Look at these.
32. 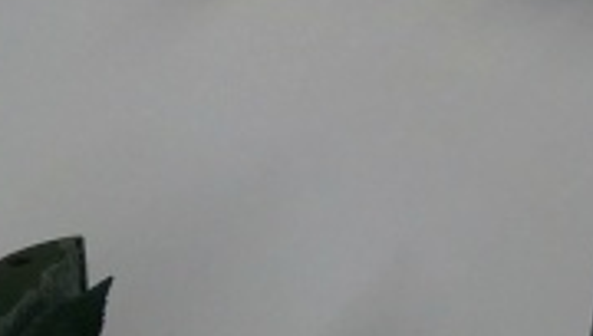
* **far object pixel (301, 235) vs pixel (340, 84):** pixel (340, 84)
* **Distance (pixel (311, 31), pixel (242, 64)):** 3 cm
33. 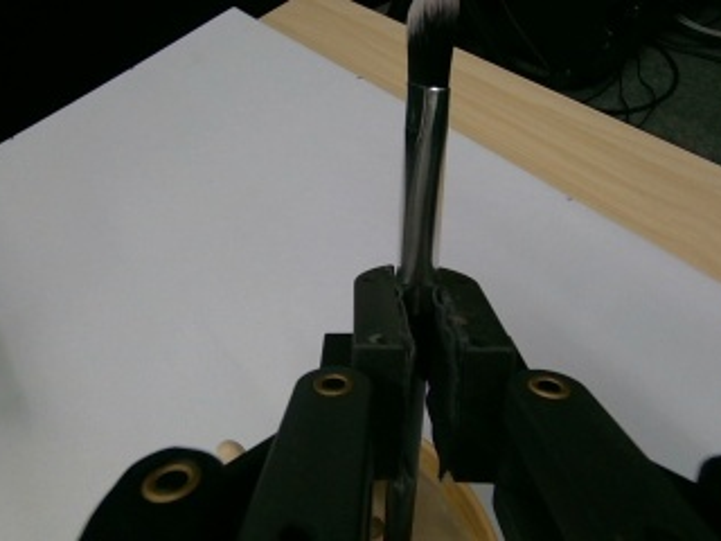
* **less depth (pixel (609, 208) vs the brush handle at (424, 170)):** the brush handle at (424, 170)
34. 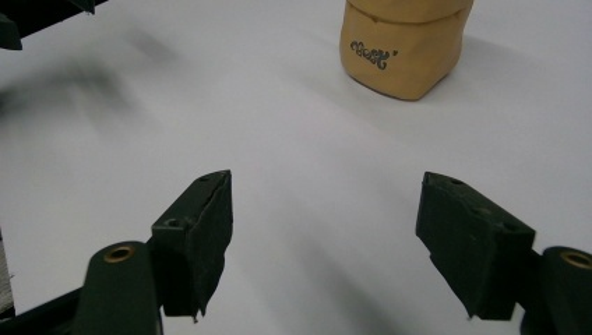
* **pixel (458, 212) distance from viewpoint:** 8 cm
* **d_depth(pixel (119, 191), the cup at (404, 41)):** 4 cm
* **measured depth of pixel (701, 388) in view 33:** 22 cm
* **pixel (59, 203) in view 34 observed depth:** 22 cm
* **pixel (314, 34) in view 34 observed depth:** 30 cm
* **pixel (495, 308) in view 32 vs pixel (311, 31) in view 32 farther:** pixel (311, 31) in view 32
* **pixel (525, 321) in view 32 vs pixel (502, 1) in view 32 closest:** pixel (525, 321) in view 32
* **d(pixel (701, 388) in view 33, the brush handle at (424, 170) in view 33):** 22 cm
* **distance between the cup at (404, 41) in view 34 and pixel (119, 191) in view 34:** 22 cm
